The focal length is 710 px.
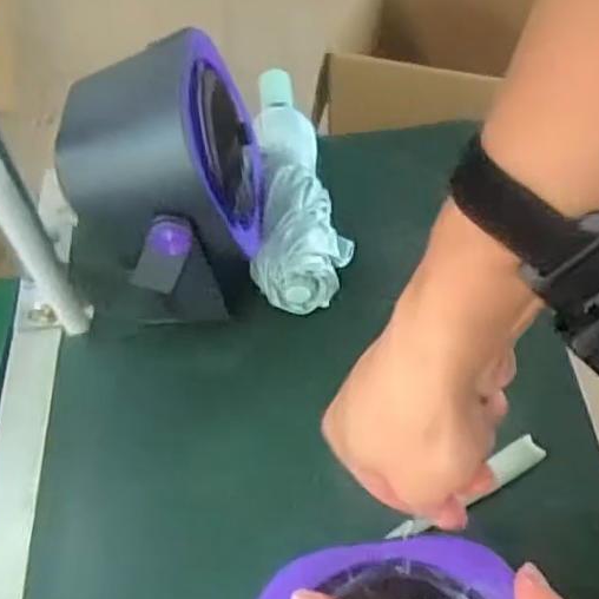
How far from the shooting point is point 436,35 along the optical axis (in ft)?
5.30

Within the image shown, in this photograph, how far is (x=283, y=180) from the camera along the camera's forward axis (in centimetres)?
58.1

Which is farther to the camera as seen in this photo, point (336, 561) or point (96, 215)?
point (96, 215)

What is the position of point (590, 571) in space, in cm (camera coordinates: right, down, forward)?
(18.7, 17.5, 45.6)

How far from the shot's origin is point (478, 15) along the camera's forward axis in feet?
5.18

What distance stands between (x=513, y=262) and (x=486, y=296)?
1.6 centimetres

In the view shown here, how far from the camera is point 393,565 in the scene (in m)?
0.36

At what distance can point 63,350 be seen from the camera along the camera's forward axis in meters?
0.57

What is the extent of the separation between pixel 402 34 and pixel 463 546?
1.44m

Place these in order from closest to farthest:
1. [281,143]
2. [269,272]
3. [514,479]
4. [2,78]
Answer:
[514,479], [269,272], [281,143], [2,78]

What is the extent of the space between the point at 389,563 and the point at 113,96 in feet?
1.16

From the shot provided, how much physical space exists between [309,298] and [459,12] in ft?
4.05

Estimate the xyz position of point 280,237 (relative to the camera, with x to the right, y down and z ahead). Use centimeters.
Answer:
(-1.5, -4.7, 54.5)

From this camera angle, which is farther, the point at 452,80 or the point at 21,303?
the point at 452,80

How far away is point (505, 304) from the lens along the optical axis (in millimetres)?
262

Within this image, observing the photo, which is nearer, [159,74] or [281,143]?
[159,74]

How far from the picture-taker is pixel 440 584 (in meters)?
0.36

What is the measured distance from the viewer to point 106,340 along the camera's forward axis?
570mm

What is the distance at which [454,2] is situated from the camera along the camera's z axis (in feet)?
5.08

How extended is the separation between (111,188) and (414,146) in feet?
1.02

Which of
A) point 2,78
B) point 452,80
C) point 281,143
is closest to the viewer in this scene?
point 281,143

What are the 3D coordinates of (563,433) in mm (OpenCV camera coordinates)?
(185, 94, 497)

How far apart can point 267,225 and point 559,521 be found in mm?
294
